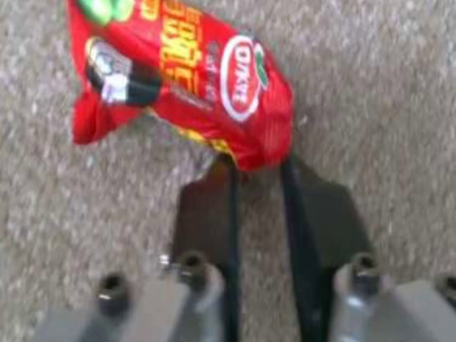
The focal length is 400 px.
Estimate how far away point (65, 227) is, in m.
0.120
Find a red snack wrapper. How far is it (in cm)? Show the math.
Location: (149, 52)
Edges: (71, 44), (283, 77)
Size in pixels = √((283 − 71)² + (77 − 44)²) = 215 px
Physical size ≈ 5.6 cm
Depth = focal length × physical size ÷ size in pixels = 400 × 5.6 ÷ 215 = 10.4 cm
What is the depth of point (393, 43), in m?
0.126
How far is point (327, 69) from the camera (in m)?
0.125
